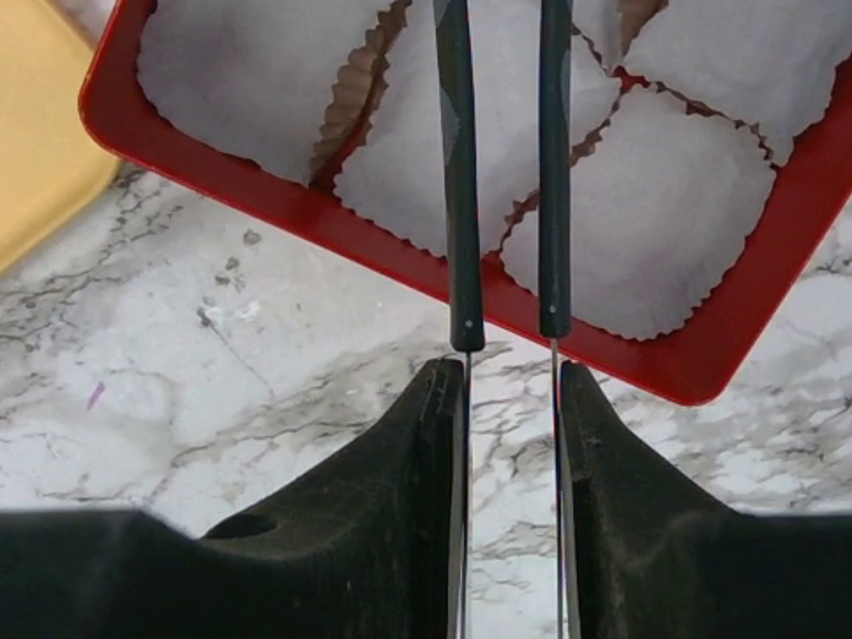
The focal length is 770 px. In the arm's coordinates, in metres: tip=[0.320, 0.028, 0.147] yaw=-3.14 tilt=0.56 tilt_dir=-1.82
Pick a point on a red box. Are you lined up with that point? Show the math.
Red box: pixel (318, 218)
Where the gripper would land: (469, 217)
Gap right in the image ≈ -0.045 m
Gap up in the image ≈ 0.012 m
Image right, in the arm's axes = (cos(yaw), sin(yaw)) = (cos(-3.14), sin(-3.14)) = (-1.000, -0.002)
Image up, in the arm's axes = (-sin(yaw), cos(yaw)) = (0.002, -1.000)
Move = gap right · image right + gap up · image up = -0.045 · (-1.000, -0.002) + 0.012 · (0.002, -1.000) = (0.045, -0.012) m
New position = tip + move = (0.320, 0.028) + (0.045, -0.012) = (0.365, 0.016) m
Distance to move = √(0.045² + (-0.012)²) = 0.047 m
Lined up (within 0.02 m)? 0.047 ≥ 0.02, so no
